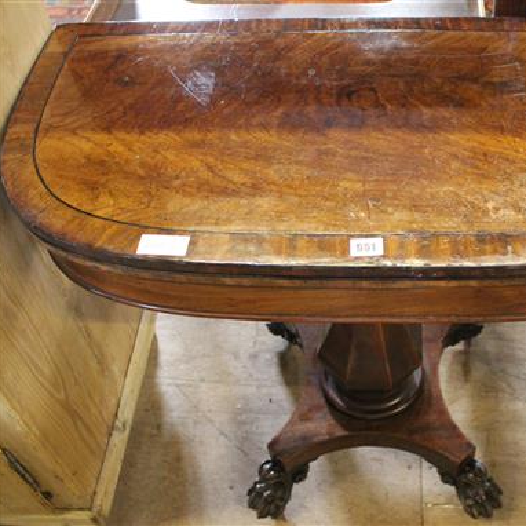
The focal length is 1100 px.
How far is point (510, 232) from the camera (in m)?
1.26
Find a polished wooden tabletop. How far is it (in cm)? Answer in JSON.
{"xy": [376, 146], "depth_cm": 135.5}
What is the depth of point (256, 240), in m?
1.26
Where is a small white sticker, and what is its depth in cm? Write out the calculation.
Location: (163, 245)
Endpoints: (138, 245), (187, 244)
Apparent size = √((187 - 138)² + (245 - 244)²) = 49 px
Real size ≈ 5.7 cm
Depth = focal length · real size / apparent size = 1100 · 5.7 / 49 = 128.0 cm
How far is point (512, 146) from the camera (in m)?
1.35
